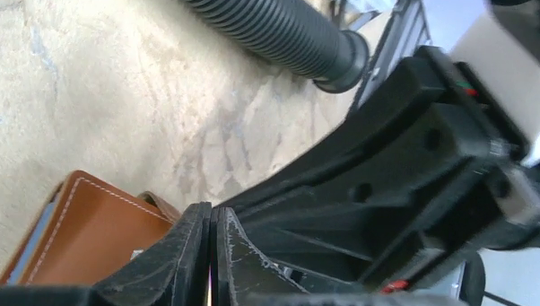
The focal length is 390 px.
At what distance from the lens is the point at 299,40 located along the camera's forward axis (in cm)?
25.2

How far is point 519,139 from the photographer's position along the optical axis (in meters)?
0.14

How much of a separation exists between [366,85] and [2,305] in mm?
443

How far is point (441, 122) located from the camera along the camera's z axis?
0.14m

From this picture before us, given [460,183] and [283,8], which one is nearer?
[460,183]

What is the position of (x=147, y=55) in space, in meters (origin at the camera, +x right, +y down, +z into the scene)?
(-0.068, -0.054, 0.207)

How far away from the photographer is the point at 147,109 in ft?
0.68

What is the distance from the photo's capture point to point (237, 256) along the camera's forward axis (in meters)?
0.09

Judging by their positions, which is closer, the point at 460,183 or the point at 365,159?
the point at 460,183

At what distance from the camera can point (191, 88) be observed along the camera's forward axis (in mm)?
234

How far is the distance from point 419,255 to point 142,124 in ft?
0.49

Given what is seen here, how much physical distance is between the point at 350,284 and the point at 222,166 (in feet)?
0.37

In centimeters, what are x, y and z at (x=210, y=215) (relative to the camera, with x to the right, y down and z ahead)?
(-2.2, 2.2, 13.7)

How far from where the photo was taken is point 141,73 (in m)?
0.20

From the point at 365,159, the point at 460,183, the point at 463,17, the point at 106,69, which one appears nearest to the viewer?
the point at 460,183

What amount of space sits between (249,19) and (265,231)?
12.1 cm

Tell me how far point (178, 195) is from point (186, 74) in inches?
2.87

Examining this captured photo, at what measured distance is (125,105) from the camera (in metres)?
0.20

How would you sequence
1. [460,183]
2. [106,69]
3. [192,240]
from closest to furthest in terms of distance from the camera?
1. [192,240]
2. [460,183]
3. [106,69]

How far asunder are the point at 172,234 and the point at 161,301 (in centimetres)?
4.8

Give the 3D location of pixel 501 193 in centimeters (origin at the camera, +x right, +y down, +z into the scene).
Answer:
(7.9, 1.4, 13.9)

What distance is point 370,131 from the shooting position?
0.521ft

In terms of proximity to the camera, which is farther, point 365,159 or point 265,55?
point 265,55
